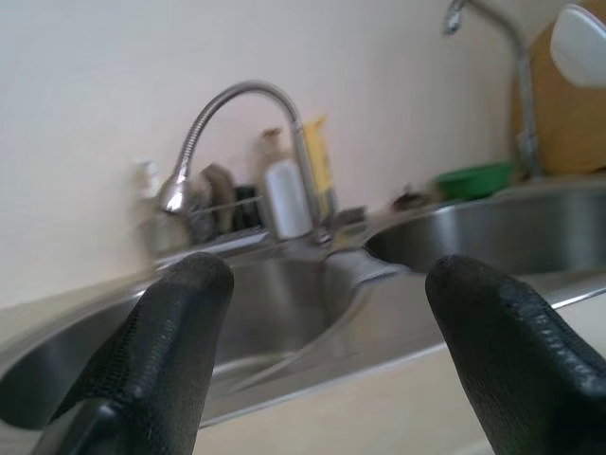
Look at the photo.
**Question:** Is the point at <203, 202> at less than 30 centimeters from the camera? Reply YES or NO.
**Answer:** NO.

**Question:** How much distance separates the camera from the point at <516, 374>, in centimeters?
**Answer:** 6.6 centimeters.

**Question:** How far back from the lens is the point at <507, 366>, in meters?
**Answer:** 0.068 meters.

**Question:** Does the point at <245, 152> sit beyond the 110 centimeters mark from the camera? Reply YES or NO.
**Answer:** NO.

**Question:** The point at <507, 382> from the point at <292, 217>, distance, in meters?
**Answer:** 0.586 meters.

